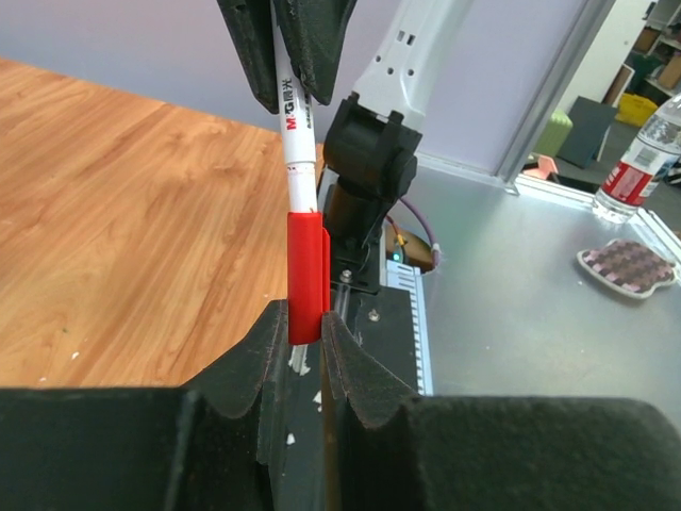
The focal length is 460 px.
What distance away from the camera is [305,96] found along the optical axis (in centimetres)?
13.3

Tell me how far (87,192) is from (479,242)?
46.7cm

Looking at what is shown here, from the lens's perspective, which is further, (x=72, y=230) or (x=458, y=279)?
(x=458, y=279)

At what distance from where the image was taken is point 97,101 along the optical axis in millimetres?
638

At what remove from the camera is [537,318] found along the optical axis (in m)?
0.504

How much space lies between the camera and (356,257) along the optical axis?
1.568ft

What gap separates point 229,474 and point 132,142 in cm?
60.6

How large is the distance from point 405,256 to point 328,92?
16.02 inches

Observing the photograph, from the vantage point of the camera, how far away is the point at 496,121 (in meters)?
0.746

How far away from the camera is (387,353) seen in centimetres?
39.9

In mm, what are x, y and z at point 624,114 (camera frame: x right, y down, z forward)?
(2685, -1339, 4539)

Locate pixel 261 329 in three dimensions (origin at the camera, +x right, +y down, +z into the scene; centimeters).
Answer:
(-2.1, 1.9, 11.7)

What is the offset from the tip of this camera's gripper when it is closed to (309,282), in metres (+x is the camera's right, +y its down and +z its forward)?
(0.002, -0.012, -0.008)

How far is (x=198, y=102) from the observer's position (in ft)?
2.495

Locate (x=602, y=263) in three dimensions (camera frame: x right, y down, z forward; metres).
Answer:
(0.332, 0.010, 0.605)

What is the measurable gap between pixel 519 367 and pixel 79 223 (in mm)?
440

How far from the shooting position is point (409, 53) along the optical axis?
0.399m

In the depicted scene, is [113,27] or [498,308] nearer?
[498,308]

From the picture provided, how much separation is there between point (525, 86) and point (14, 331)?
72.1 cm

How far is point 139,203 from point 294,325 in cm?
39.8

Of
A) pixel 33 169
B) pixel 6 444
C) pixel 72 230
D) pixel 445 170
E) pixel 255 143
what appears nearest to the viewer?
pixel 6 444

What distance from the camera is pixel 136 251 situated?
41.9 cm

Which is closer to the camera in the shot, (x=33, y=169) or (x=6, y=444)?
(x=6, y=444)

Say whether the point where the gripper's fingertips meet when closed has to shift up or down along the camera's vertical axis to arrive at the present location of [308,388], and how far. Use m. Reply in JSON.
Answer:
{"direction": "down", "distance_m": 0.082}

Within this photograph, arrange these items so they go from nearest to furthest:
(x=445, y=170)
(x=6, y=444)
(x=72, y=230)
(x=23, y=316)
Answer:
1. (x=6, y=444)
2. (x=23, y=316)
3. (x=72, y=230)
4. (x=445, y=170)

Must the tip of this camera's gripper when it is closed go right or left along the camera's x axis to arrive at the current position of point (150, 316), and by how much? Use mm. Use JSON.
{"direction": "left", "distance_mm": 143}

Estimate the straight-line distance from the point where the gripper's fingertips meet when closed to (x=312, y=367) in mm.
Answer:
232
